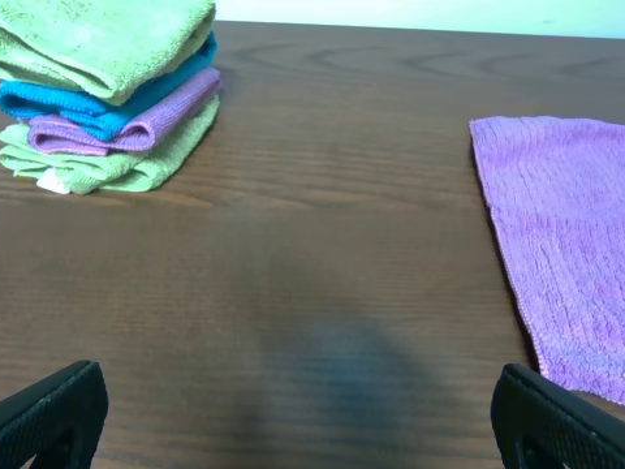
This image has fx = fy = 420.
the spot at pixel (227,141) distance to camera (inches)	14.5
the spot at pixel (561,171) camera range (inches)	14.8
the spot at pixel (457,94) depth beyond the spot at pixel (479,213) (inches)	4.9
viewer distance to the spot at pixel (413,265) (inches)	11.4
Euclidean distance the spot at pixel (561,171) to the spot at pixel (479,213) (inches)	4.2
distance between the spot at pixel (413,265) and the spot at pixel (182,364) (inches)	6.3
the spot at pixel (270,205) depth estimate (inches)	12.5
